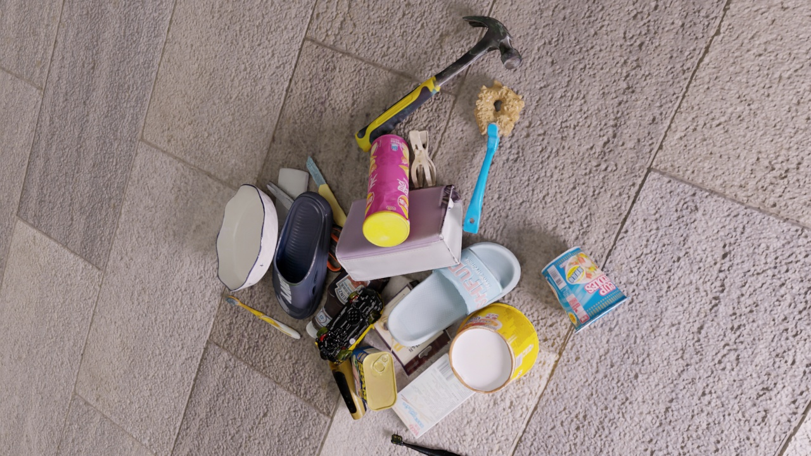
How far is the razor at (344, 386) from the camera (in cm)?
109.7
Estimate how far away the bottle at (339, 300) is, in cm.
109.4
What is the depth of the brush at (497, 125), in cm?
95.9
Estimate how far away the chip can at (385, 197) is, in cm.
95.5
